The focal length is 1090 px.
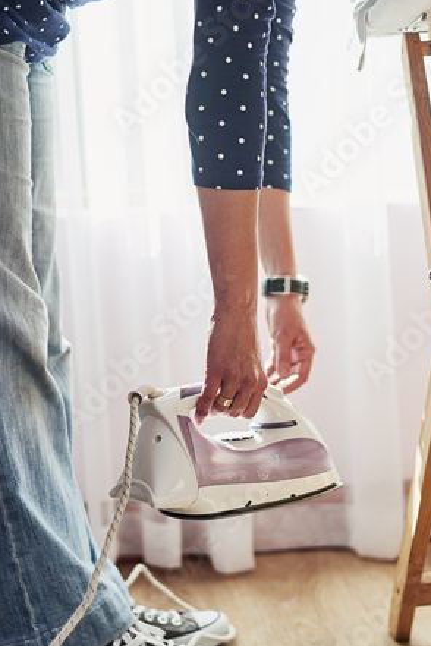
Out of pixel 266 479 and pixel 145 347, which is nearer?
pixel 266 479

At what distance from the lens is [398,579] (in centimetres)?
127

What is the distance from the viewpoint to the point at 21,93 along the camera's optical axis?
110 centimetres

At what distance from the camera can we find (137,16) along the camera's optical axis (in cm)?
160

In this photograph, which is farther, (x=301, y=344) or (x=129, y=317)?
(x=129, y=317)

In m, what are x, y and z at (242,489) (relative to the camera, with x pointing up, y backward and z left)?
(-0.16, -1.05, -0.03)

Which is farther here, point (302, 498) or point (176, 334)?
point (176, 334)

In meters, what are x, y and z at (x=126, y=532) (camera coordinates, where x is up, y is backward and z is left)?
(-0.33, -1.68, 0.14)

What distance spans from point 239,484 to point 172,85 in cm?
76

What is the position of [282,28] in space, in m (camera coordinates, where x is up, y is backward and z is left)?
(0.33, -1.21, -0.07)

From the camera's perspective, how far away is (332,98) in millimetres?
1603

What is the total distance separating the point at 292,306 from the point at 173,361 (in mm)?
443

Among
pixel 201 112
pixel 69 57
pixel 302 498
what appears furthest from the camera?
pixel 69 57

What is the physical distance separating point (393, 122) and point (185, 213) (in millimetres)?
338

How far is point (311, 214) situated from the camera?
5.39ft

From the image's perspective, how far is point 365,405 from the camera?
1.62m

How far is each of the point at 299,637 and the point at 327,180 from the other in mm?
675

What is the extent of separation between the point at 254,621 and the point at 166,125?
73cm

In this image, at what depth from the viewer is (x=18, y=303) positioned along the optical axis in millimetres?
1107

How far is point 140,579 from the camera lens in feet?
5.29

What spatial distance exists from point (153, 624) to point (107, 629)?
121 mm

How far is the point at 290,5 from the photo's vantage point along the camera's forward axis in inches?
46.7

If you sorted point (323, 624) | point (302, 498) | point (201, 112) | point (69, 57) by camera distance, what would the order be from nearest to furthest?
1. point (201, 112)
2. point (302, 498)
3. point (323, 624)
4. point (69, 57)
